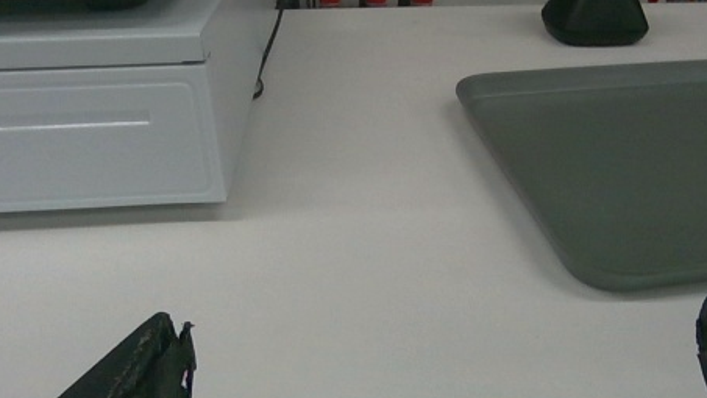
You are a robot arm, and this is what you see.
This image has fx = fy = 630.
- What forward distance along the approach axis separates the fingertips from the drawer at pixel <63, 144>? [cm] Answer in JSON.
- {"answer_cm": 21.9}
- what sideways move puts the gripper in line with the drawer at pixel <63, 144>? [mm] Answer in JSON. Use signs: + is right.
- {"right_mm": -171}
